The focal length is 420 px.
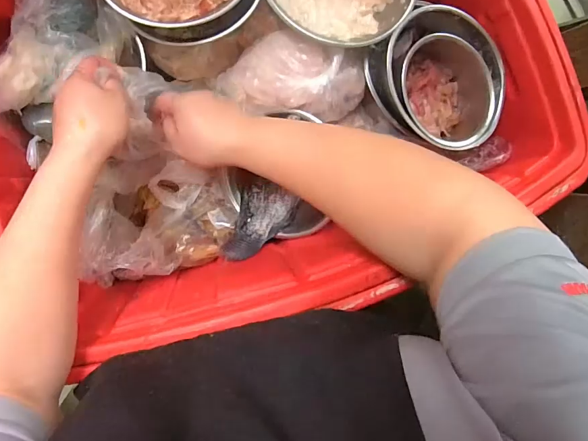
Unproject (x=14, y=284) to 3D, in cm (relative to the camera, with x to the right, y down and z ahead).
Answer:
(-20.6, 4.9, 25.6)

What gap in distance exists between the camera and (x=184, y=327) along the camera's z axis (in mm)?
336

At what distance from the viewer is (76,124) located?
31.3 centimetres

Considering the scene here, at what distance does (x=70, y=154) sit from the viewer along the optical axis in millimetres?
302

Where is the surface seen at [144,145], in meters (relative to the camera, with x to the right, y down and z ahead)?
(-0.161, -0.083, 0.428)

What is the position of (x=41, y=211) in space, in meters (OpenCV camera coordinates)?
(-0.195, -0.008, 0.280)

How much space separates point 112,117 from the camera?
0.34m

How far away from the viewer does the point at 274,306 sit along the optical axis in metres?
0.35

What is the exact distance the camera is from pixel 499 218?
248 mm

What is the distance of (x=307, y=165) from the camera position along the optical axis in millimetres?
345

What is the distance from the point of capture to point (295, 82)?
0.45 meters

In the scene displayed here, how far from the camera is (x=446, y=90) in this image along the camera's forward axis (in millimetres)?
478
